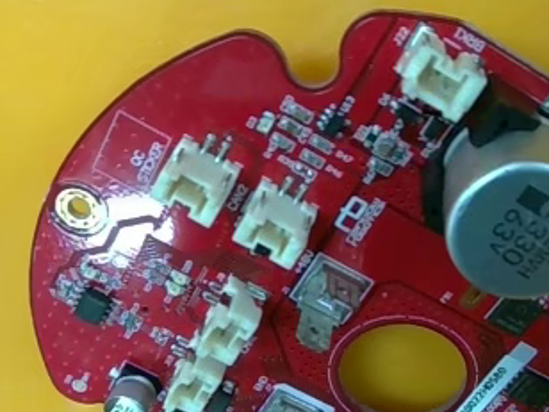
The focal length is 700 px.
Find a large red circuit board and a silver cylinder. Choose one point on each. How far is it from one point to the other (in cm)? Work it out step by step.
Large red circuit board: at (384, 230), depth ≈ 9.2 cm
Silver cylinder: at (523, 214), depth ≈ 7.4 cm
Gap across the image ≈ 1.4 cm
Depth gap = 9.2 − 7.4 = 1.8 cm
Distance = √(gap across the image² + depth gap²) = √(1.4² + 1.8²) = 2.3 cm
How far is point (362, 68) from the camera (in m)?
0.08
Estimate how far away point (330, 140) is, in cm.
8.8
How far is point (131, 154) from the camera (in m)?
0.09
